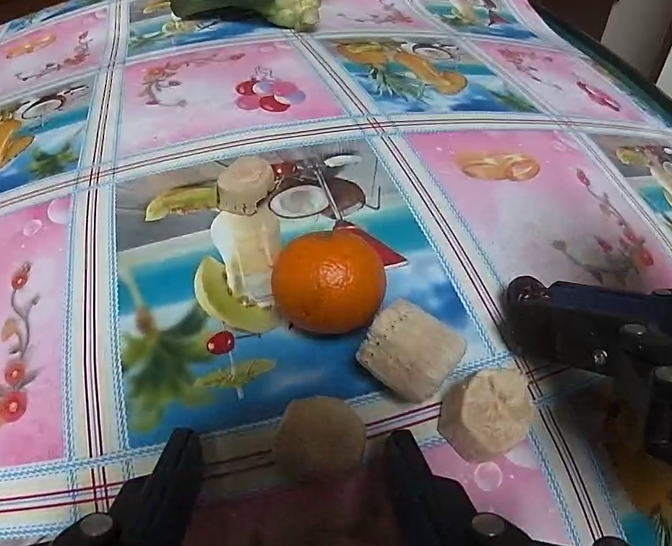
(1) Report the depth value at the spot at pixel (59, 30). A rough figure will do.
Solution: 327 mm.
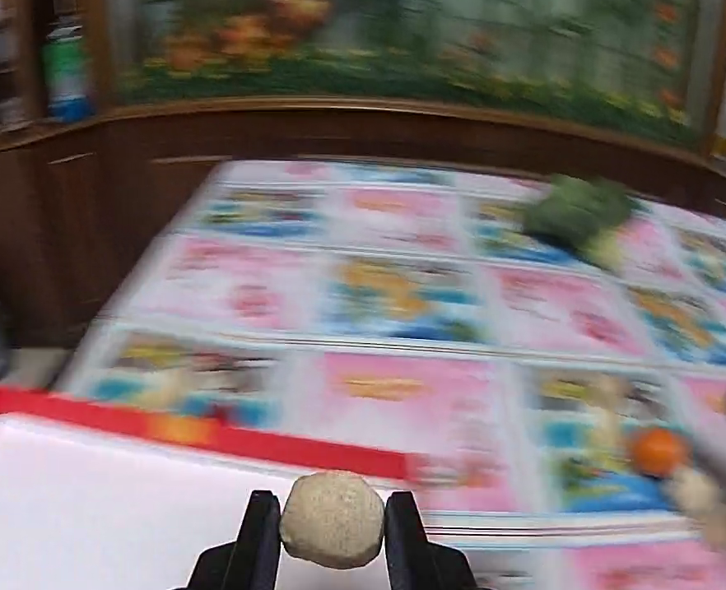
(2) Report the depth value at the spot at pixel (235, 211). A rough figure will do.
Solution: 549 mm.
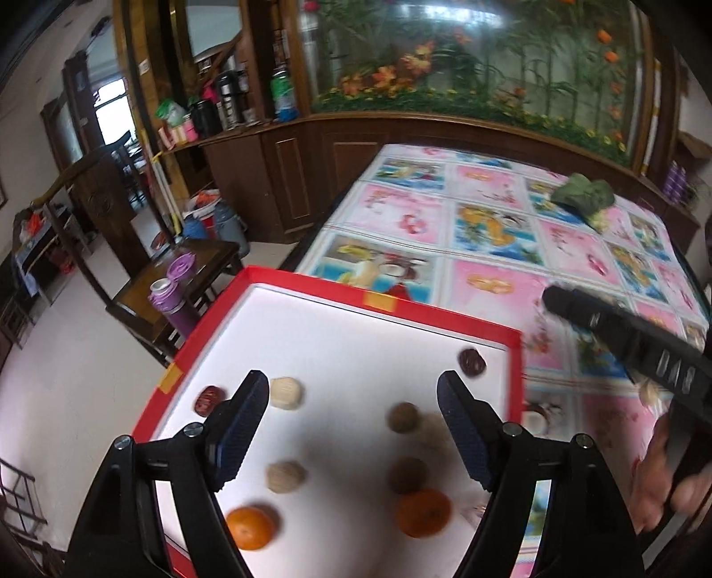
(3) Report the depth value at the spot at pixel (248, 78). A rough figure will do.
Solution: 1028 mm.
